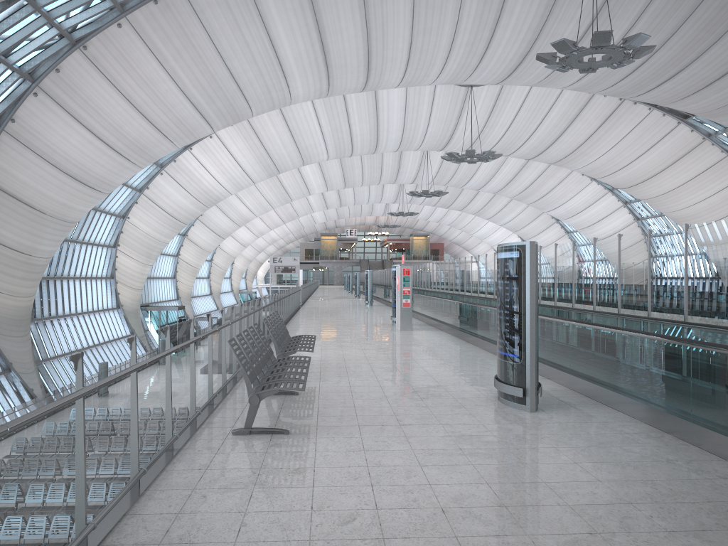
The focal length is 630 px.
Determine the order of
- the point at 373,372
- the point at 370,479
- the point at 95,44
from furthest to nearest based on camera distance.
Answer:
the point at 95,44, the point at 373,372, the point at 370,479

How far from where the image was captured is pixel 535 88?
4234cm

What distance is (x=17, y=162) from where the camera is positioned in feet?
85.4

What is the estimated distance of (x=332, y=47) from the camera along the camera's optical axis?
2758 centimetres

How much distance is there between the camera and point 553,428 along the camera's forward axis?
6190 millimetres

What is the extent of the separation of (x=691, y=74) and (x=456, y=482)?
31.9 metres

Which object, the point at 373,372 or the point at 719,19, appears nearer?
the point at 373,372

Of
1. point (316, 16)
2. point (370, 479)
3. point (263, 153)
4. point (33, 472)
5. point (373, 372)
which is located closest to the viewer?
point (33, 472)

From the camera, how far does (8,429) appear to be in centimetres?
250

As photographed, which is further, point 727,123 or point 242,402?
point 727,123

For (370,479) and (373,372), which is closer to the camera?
(370,479)

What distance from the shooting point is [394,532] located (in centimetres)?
365

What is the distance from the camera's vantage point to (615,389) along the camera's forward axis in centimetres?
726

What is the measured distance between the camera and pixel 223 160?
1747 inches

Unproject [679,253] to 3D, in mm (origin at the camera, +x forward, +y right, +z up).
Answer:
(8696, 4349, 270)

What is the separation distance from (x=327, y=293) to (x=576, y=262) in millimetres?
46156

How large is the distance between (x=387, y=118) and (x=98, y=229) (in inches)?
819

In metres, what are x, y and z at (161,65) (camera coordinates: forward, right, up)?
(25.49, -8.18, 8.41)

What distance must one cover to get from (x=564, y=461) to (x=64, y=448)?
145 inches

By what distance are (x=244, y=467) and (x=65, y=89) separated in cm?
2429

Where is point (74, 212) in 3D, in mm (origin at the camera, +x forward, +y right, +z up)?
(30154, -13856, 2907)

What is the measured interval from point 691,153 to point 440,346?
39894 millimetres

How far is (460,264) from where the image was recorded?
75.2 feet
